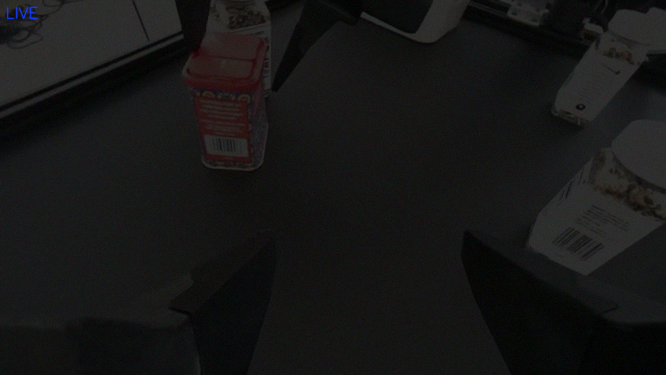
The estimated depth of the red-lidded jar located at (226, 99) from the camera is 22cm.
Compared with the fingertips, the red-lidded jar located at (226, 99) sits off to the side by 8cm left.
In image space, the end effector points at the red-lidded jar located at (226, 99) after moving up.
